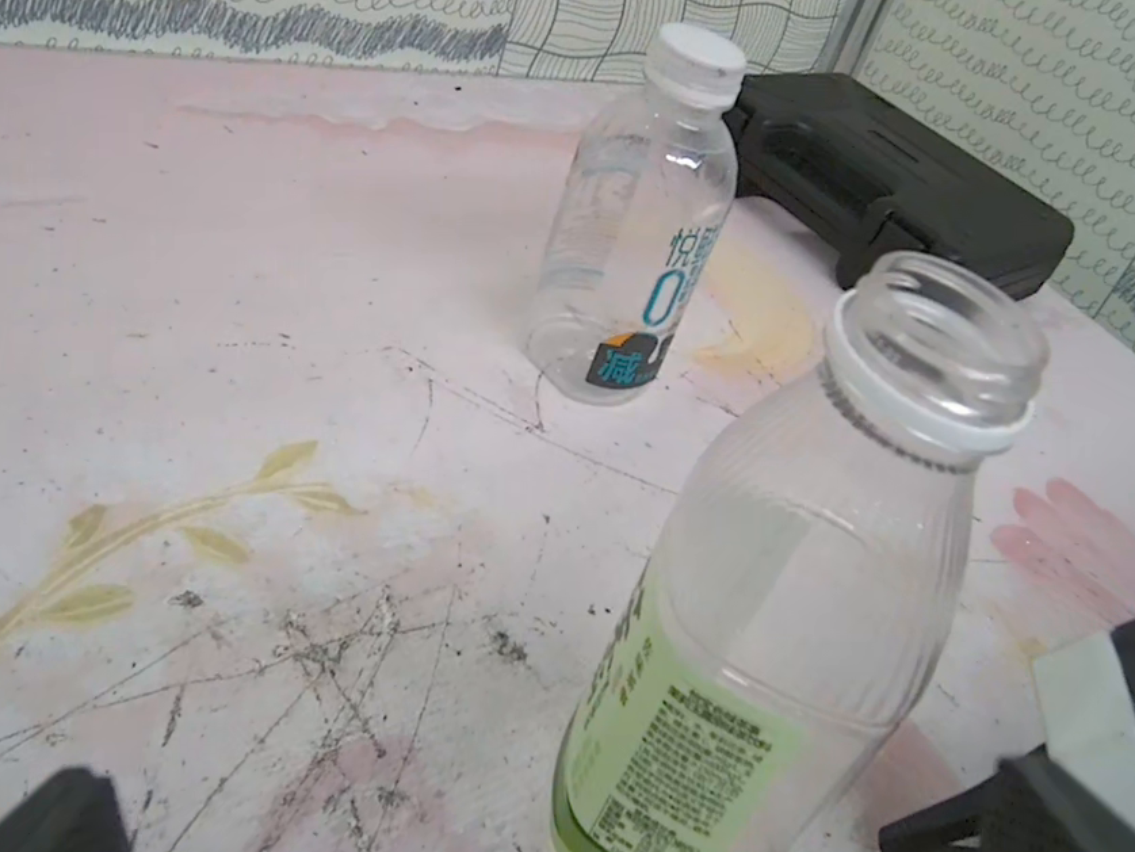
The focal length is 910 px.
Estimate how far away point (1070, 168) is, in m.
0.79
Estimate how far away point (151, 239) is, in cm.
44.4
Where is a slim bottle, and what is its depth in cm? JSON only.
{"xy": [782, 633], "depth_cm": 18.7}
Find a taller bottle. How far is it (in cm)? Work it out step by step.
Location: (646, 198)
Edge pixels: (579, 400), (703, 29)
Span in pixels = √((703 − 579)² + (400 − 29)²) = 391 px
Real span ≈ 17.0 cm
Distance from the camera = focal length × real span ÷ span in pixels = 910 × 17.0 ÷ 391 = 39.6 cm
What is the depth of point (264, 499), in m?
0.35
